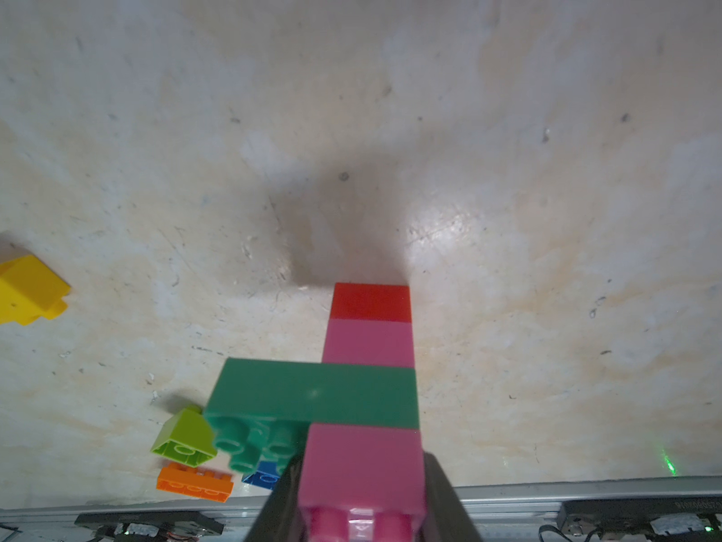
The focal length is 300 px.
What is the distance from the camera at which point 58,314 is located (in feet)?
0.47

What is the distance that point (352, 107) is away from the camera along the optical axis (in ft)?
0.31

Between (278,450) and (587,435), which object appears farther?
(587,435)

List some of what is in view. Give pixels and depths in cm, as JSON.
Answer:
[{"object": "pink top brick", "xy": [360, 462], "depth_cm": 7.0}, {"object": "red brick", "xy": [371, 302], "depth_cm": 12.3}]

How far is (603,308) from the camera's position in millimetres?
145

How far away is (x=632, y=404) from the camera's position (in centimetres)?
20.0

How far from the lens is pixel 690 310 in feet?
0.48

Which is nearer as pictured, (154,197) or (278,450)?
(278,450)

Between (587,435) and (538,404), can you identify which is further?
(587,435)

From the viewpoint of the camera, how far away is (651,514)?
0.27 meters

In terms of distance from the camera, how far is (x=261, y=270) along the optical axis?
13.2 cm

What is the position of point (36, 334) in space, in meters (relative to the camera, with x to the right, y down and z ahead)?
(-0.167, 0.030, 0.156)

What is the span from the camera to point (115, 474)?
0.28 meters

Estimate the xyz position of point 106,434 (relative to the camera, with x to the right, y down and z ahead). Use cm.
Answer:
(-19.3, 11.6, 22.6)

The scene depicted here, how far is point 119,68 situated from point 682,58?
158 mm

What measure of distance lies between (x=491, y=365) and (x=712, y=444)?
21.4cm

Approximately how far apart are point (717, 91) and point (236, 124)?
0.475ft

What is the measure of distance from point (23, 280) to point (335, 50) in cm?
15.0
